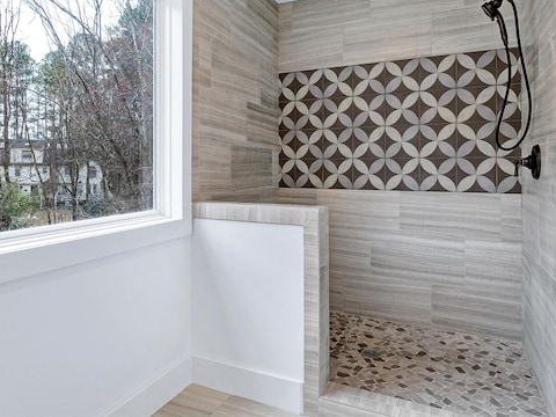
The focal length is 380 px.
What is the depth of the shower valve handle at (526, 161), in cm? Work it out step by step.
Edges: (537, 144), (537, 179)
Real span ≈ 17.7 cm
Apparent span = 179 - 144 = 35 px
Distance from the camera = focal length · real span / apparent span = 380 · 17.7 / 35 = 192.2 cm
